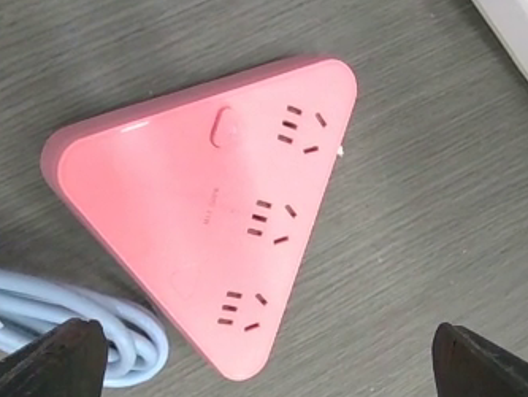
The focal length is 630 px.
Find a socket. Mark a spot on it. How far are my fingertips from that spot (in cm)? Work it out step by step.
Where the fingertips would meet: pixel (268, 334), depth ≈ 14.9 cm
Socket: pixel (197, 183), depth ≈ 25.1 cm
Ahead = object depth − fingertip depth = 25.1 − 14.9 = 10.2 cm
Right of the fingertips ≈ -3.1 cm
Down from the fingertips ≈ -4.8 cm
Total distance = √(ahead² + right² + down²) = √(10.2² + (-3.1)² + (-4.8)²) = 11.7 cm
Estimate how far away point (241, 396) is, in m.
0.325
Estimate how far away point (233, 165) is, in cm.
25.7
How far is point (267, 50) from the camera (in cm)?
28.7
